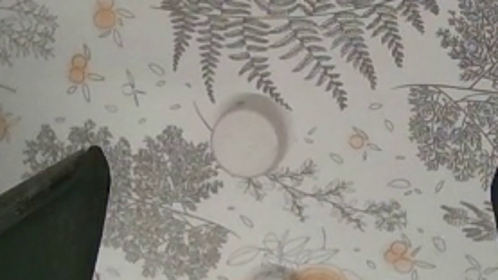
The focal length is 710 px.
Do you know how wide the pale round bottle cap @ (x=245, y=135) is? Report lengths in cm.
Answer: approx. 3.7 cm
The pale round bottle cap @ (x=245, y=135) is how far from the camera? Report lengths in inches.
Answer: approx. 14.8 in
